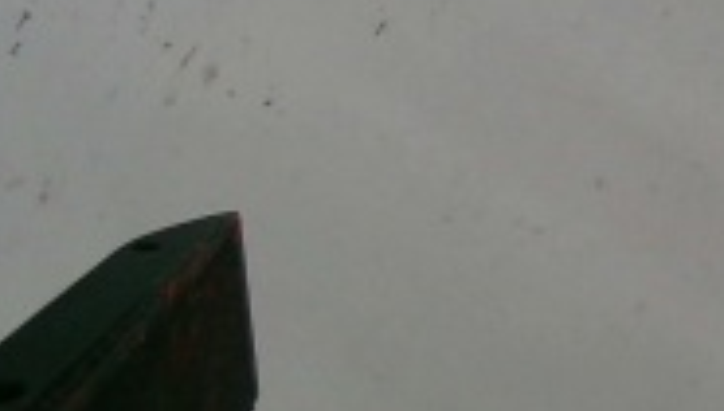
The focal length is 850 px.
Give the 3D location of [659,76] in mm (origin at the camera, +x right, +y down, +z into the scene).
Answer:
(86, -37, 235)

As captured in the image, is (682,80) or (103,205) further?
(103,205)

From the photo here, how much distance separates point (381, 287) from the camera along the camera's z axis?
263mm

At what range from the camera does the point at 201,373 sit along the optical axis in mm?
88

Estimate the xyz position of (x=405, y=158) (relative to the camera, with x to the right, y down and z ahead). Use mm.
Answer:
(14, -14, 265)

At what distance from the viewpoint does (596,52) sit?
24.3 centimetres

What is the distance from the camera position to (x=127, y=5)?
31.5 cm

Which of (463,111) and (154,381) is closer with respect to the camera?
(154,381)

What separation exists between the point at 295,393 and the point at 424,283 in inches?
2.09

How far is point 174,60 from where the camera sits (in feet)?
0.998

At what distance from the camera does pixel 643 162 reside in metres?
0.234

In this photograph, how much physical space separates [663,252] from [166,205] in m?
0.163

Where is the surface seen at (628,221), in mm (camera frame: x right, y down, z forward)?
(76, 5, 233)

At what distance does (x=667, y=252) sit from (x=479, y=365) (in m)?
0.064

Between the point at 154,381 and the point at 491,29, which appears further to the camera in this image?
the point at 491,29

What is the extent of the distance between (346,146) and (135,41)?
9.0cm

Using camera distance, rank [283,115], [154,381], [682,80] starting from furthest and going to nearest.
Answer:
[283,115] > [682,80] > [154,381]

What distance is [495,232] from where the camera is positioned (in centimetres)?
25.0

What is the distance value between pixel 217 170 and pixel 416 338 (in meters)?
0.088

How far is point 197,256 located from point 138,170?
0.735ft

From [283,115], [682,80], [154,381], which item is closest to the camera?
[154,381]

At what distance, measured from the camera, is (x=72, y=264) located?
0.310 meters

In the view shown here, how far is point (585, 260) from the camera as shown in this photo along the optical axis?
23.7 cm
